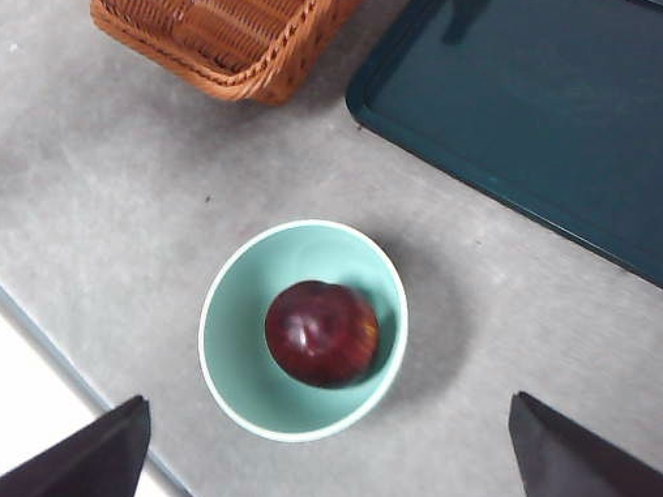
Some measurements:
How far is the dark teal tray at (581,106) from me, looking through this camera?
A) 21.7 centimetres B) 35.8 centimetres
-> B
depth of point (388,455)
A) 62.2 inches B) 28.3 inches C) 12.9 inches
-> C
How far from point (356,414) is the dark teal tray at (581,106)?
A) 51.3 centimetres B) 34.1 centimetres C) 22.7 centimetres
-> C
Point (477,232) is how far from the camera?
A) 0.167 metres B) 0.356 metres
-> B
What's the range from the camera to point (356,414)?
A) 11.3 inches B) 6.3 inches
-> A
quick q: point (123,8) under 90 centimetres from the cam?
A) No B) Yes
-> B
